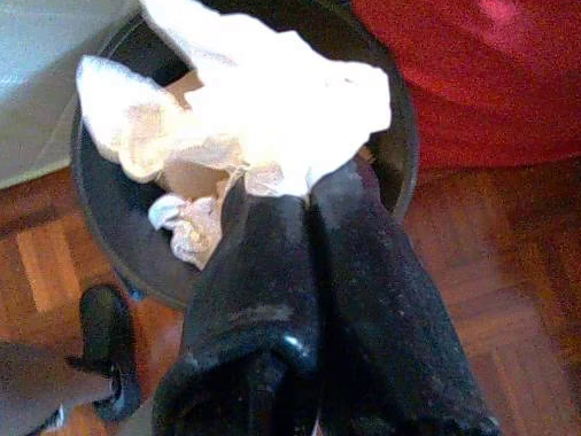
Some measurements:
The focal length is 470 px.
### Estimate the distance that separates the round black trash bin located at <99, 227> and point <41, 67>.
16.0 centimeters.

### Which is nearer to us in this shot, the wooden parquet floor located at <479, 283> or the round black trash bin located at <99, 227>?
The round black trash bin.

### Is the crumpled white tissue located at <243, 113> farther from the camera than point <409, 4>, or is it the other way around?
Point <409, 4>.

### Check whether point <385, 46> lies at a greater depth than point <85, 426>. Return a boolean.
False

### Say the depth of point <465, 250>.
65.9 centimeters.

### What depth would a depth sensor at the camera report for point <144, 225>?
48.7 centimeters.

